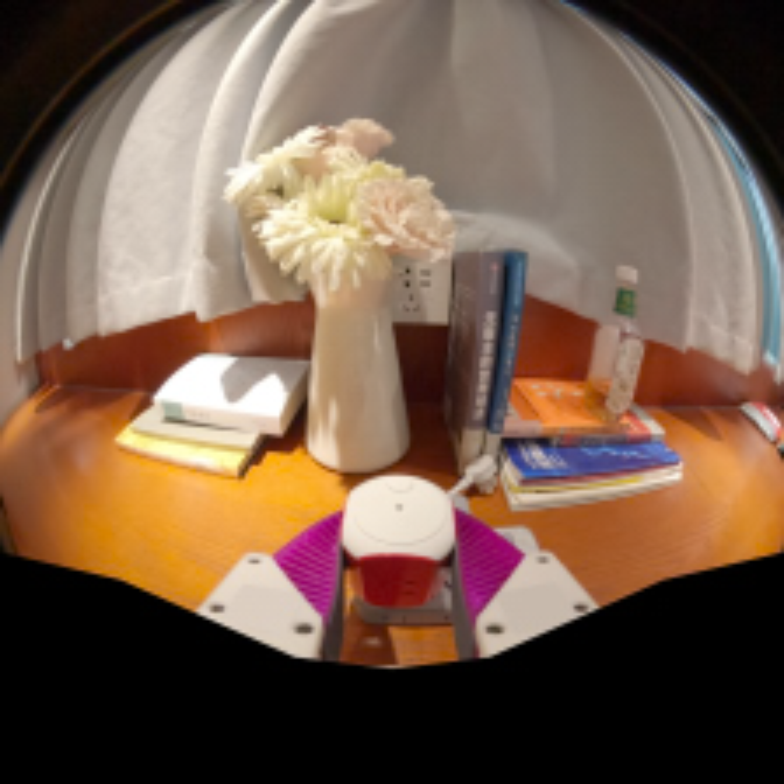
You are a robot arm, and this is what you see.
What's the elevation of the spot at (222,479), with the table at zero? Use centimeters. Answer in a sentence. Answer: Its height is 0.0 centimetres.
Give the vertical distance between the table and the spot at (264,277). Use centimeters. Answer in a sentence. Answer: It's 22.3 centimetres up.
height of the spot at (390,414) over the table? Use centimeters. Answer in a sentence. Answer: Its height is 6.7 centimetres.
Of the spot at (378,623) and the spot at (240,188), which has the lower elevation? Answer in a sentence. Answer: The spot at (378,623) is lower.
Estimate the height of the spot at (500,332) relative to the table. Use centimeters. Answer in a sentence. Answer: It's 17.3 centimetres up.
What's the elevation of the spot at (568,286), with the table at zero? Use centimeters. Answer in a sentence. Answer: It's 21.8 centimetres up.
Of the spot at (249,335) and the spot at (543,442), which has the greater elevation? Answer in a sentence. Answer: It's the spot at (249,335).
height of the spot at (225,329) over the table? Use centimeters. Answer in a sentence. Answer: Its height is 13.1 centimetres.
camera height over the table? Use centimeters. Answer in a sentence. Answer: The camera is at 23.6 centimetres.
